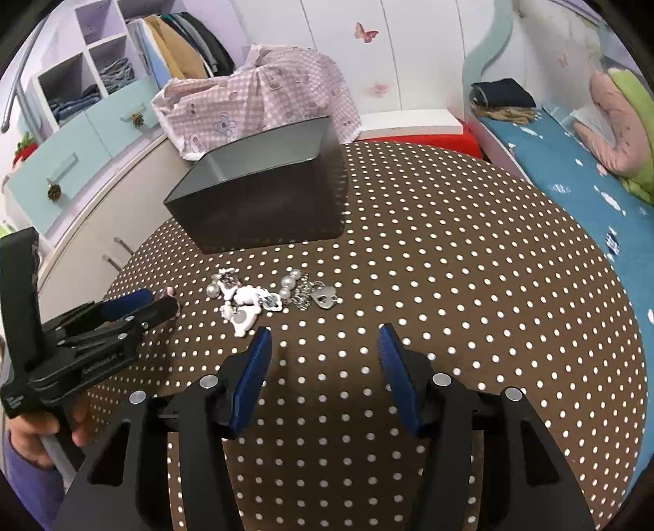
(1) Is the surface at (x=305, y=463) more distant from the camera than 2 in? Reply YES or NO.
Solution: YES.
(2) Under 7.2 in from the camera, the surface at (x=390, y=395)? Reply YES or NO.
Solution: YES.
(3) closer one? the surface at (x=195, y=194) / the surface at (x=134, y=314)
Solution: The surface at (x=134, y=314).
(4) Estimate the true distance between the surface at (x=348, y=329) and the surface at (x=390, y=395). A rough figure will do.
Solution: 2 in.
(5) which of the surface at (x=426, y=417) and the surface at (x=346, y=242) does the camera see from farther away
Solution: The surface at (x=346, y=242).
